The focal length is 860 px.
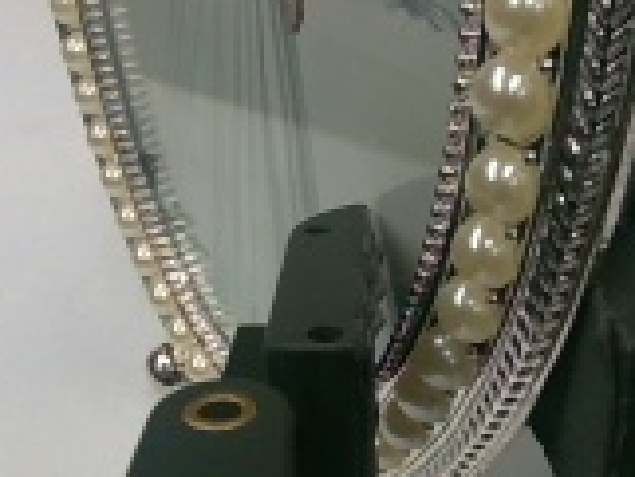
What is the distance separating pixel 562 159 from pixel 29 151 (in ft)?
0.70

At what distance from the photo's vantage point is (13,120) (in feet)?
0.91

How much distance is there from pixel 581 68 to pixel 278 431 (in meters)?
0.04

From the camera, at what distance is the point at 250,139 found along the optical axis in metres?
0.13

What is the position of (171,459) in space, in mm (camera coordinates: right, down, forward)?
(-12, 18, 69)

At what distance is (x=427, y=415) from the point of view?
3.76 inches

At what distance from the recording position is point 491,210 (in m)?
0.08

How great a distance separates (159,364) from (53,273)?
0.06 m

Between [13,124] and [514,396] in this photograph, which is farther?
[13,124]

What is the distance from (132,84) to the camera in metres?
0.14

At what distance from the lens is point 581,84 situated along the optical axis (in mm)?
74

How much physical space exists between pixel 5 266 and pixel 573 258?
0.600ft

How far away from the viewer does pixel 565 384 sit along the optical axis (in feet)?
0.29

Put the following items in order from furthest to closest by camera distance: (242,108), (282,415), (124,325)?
(124,325) → (242,108) → (282,415)

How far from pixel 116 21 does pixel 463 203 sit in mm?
73

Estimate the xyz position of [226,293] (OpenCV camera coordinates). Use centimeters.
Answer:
(-1.5, 1.0, 14.9)

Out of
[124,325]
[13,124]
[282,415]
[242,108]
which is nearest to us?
[282,415]

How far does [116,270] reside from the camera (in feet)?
0.71

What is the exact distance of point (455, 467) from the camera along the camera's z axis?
0.312 feet

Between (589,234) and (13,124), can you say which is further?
(13,124)

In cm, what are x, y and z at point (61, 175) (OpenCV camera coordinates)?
(-7.1, -1.7, 25.0)

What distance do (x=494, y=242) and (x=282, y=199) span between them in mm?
50
